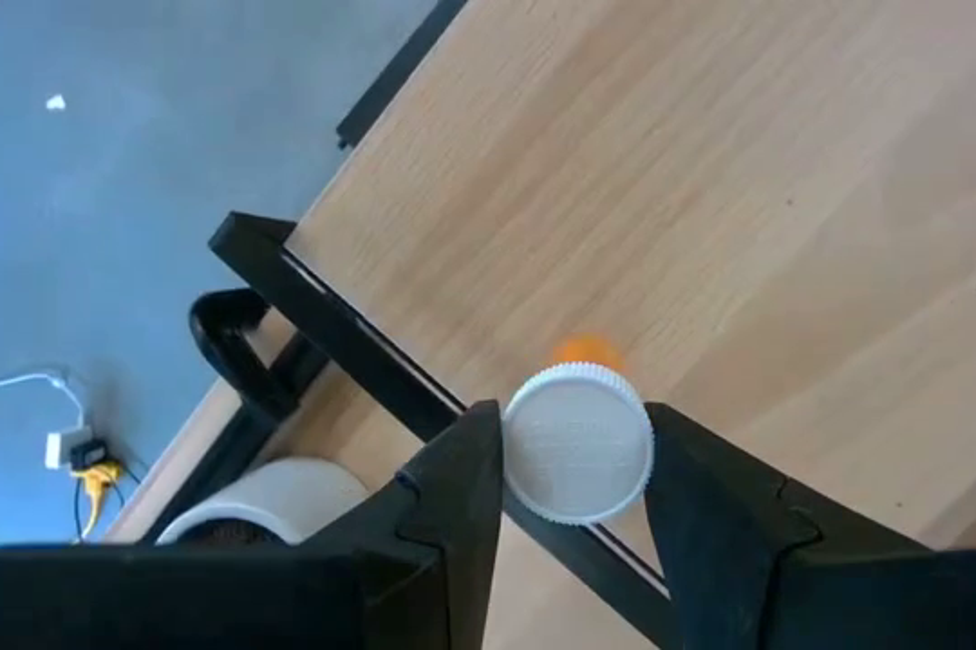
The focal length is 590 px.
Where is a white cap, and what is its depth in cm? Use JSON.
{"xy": [579, 427], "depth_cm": 9.4}
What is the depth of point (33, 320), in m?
1.306
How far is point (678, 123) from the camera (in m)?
0.160
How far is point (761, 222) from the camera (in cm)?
16.0
